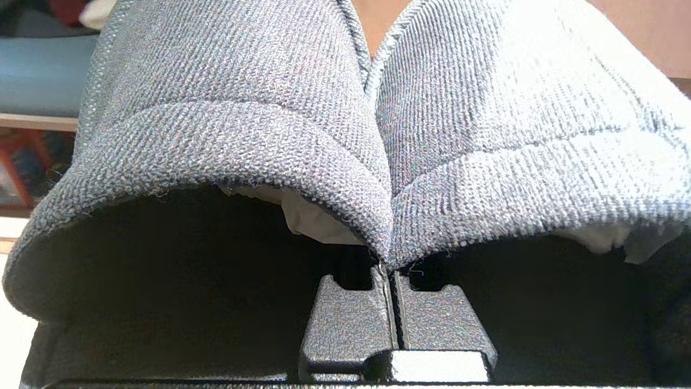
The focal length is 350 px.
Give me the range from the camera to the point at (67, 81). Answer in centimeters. 69.5
